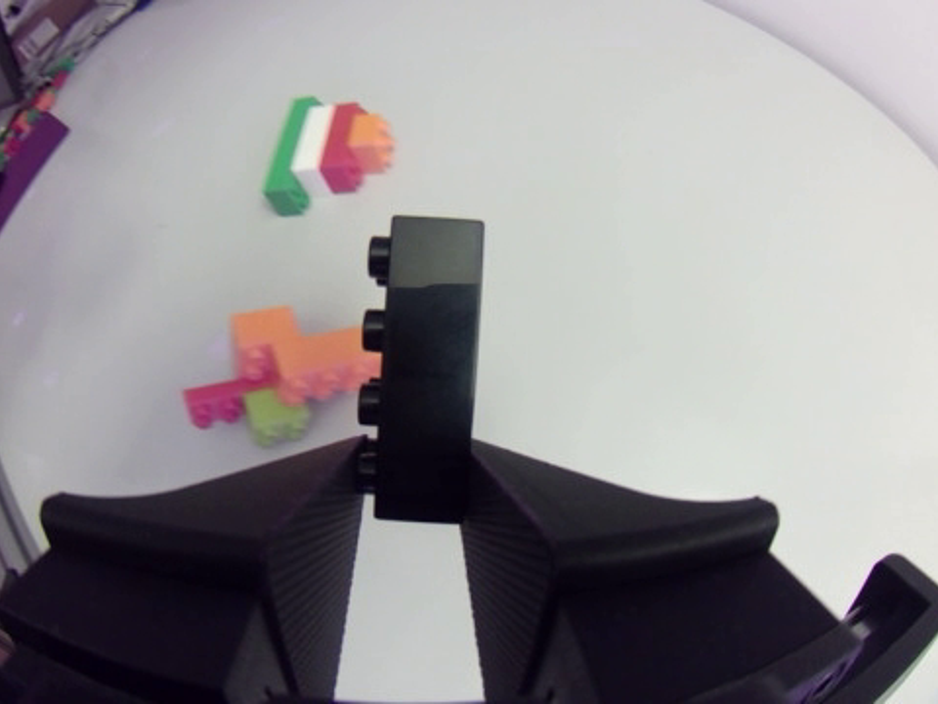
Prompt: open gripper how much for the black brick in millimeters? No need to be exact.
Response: About 22 millimetres

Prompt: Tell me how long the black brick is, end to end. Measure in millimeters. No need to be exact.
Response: About 75 millimetres

